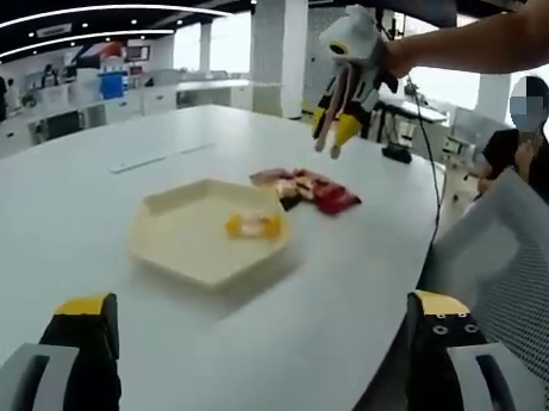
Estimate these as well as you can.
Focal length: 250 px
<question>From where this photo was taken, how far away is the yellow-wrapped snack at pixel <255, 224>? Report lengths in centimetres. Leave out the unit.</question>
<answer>33.0</answer>
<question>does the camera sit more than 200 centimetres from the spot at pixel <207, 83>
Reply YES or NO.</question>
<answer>YES.</answer>
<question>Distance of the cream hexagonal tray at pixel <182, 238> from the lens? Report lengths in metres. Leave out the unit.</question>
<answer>0.310</answer>
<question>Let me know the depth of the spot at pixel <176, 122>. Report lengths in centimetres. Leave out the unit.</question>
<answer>91.0</answer>
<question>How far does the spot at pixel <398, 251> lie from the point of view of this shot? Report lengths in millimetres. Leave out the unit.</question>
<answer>322</answer>
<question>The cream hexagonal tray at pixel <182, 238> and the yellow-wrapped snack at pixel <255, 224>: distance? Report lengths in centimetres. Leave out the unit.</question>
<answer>9.7</answer>
